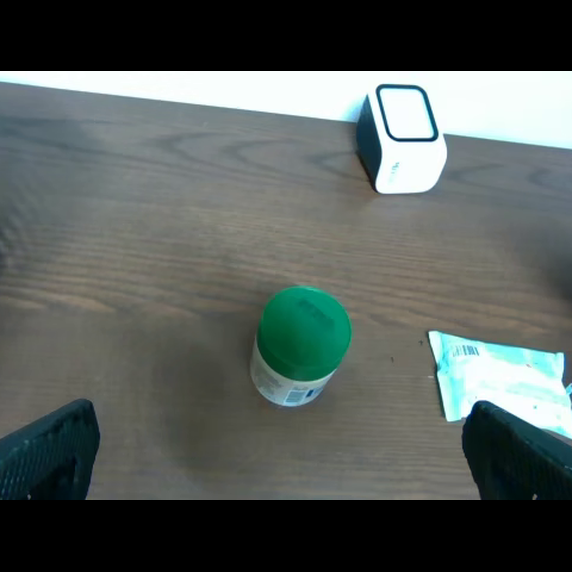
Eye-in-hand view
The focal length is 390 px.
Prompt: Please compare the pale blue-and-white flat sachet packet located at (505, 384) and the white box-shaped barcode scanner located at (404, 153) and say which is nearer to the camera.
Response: The pale blue-and-white flat sachet packet

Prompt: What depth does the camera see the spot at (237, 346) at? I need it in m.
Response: ~0.347 m

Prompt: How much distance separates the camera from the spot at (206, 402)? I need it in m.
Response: ~0.314 m

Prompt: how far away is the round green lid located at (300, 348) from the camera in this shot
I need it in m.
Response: ~0.264 m

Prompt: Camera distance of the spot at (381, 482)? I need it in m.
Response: ~0.300 m

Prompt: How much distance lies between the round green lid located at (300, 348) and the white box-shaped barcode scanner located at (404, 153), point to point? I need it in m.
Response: ~0.308 m

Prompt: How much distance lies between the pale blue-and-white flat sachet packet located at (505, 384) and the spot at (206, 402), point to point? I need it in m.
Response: ~0.261 m

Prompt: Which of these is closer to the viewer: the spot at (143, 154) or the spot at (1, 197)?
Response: The spot at (1, 197)

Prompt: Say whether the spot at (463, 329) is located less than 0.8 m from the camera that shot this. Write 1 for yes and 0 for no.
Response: 1

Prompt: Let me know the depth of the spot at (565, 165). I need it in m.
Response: ~0.610 m

